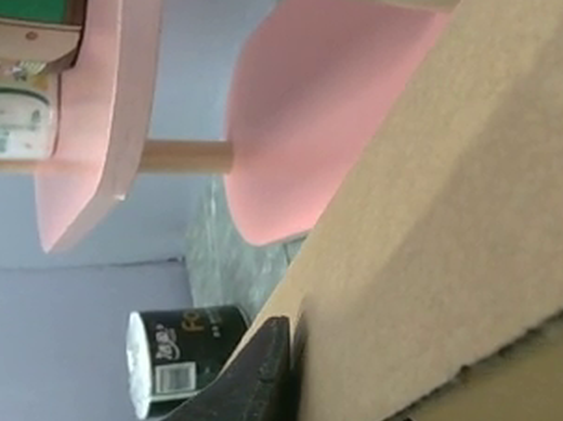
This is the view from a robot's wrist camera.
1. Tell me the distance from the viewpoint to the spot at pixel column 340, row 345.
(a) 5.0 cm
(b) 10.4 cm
b
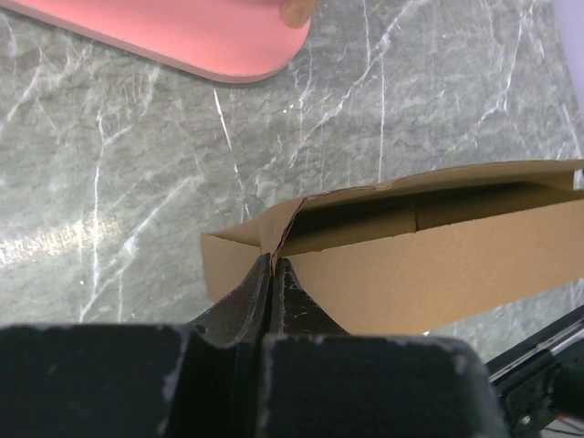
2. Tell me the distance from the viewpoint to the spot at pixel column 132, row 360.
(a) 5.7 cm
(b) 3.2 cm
b
